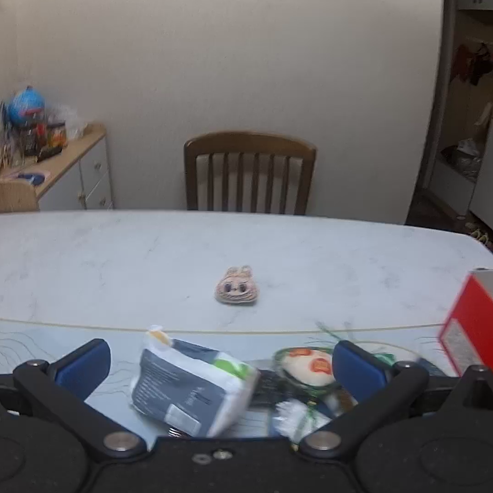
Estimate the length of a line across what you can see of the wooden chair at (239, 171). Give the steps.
Real size ≈ 44.4 cm
Opposite edges: (184, 169), (312, 175)
Size in pixels = √((312 − 184)² + (175 − 169)²) = 128 px
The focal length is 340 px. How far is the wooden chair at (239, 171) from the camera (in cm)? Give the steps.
Depth = focal length × real size ÷ size in pixels = 340 × 44.4 ÷ 128 = 117.9 cm
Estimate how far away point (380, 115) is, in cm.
115.7
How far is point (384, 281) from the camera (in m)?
0.494
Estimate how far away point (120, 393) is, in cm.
32.2
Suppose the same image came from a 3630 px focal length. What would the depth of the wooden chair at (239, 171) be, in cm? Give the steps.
Depth = focal length × real size ÷ size in pixels = 3630 × 44.4 ÷ 128 = 1259.2 cm
